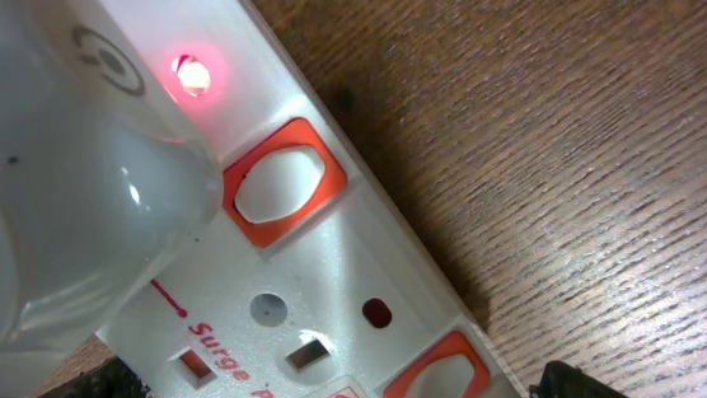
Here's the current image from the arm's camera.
TCP lateral offset to the orange switch at pixel (443, 382) (meters) = right 0.022
the orange switch at pixel (443, 382) range from camera (meters) = 0.087
